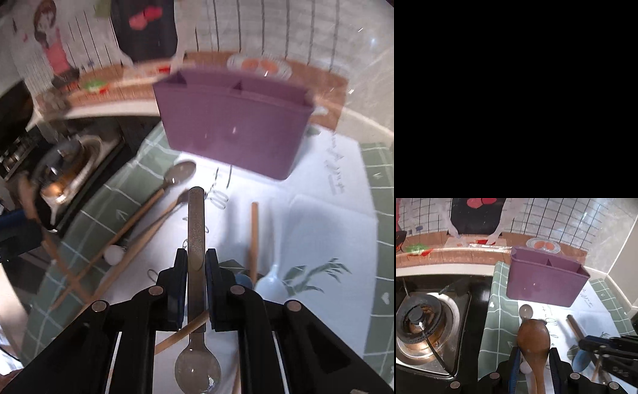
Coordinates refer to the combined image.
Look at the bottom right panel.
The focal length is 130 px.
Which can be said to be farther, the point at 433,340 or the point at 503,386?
the point at 433,340

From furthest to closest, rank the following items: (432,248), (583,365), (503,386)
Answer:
(432,248), (583,365), (503,386)

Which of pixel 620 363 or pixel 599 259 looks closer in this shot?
pixel 620 363

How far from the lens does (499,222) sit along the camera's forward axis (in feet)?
1.170

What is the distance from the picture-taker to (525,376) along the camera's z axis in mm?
185

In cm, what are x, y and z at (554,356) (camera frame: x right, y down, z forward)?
(3.1, 5.0, 9.7)

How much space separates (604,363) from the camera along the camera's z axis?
0.107 meters

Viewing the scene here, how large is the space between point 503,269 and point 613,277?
439mm

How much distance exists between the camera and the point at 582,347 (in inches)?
6.97

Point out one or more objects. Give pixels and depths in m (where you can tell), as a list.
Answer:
- purple utensil holder (546,279): 0.285 m
- gas stove burner (417,326)
- green checked mat (499,316): 0.255 m
- brown wooden spoon (534,342): 0.114 m

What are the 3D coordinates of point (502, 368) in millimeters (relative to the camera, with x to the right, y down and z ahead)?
(-12, 52, 86)

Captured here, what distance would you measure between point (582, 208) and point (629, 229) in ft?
0.748

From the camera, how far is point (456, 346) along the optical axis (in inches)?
7.89

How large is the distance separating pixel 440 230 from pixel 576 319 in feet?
1.629

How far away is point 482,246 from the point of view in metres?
0.402

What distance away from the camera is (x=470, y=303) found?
28.8 centimetres

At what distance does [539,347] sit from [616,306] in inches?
16.56

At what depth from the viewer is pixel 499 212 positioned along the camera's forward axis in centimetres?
33.4
